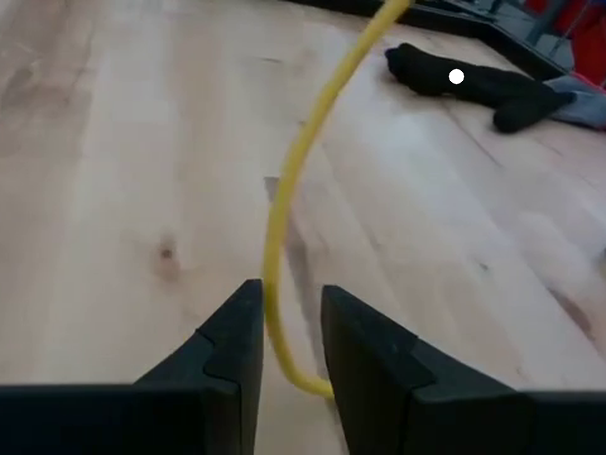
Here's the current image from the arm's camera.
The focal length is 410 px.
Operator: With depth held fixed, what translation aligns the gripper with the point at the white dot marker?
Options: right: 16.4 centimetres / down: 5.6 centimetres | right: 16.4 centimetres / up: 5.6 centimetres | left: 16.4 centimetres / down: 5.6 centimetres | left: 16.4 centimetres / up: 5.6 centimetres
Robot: right: 16.4 centimetres / up: 5.6 centimetres
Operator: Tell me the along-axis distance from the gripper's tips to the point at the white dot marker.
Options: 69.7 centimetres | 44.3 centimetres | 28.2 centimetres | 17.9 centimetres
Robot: 28.2 centimetres
